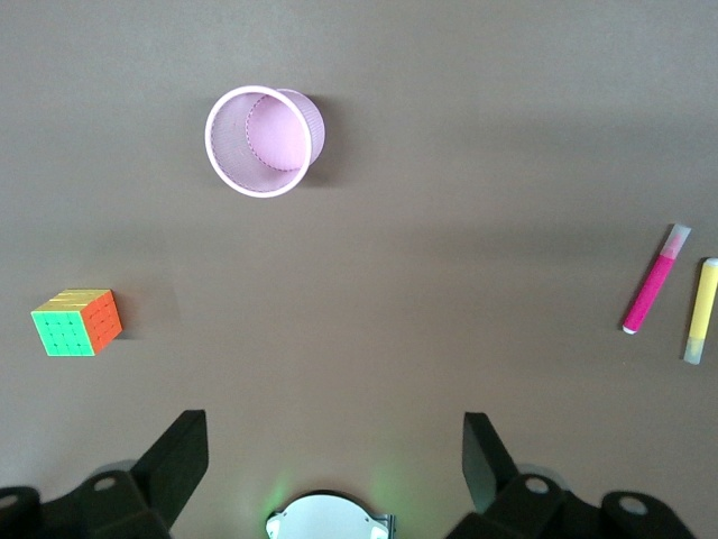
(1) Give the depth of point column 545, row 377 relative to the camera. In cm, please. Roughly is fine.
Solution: The depth is 55 centimetres.
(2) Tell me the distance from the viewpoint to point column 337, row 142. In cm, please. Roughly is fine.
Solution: The depth is 45 centimetres.
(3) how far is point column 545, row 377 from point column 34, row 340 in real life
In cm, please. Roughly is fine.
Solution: About 67 centimetres.
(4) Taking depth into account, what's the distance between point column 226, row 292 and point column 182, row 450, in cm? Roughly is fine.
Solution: Looks like 41 centimetres.
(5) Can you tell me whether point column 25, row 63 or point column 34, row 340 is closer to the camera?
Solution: Looks like point column 25, row 63.
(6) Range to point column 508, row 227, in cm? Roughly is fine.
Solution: That's 47 centimetres.
